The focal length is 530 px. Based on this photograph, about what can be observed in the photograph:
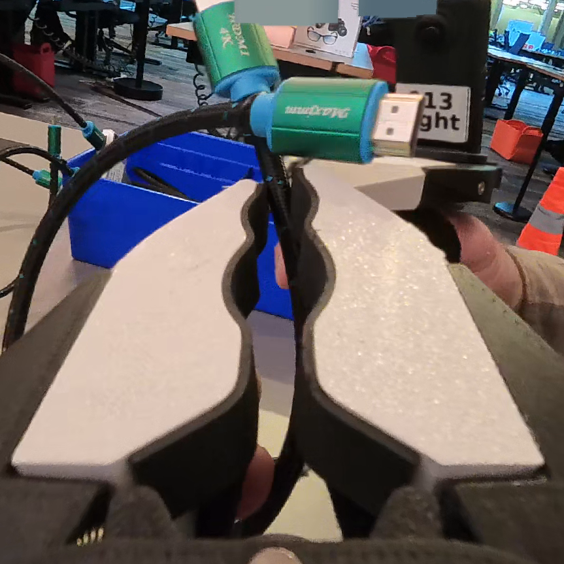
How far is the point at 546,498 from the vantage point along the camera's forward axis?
0.063 m

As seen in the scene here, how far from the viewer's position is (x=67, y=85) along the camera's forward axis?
3.734m

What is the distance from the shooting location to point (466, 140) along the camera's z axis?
0.876 ft

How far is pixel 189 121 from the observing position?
138 mm

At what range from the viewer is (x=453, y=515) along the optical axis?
0.207ft

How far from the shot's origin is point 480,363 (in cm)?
7.7

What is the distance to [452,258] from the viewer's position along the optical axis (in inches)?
8.34

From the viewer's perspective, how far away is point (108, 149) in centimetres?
14.8

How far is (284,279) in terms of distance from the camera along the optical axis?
23.6 centimetres
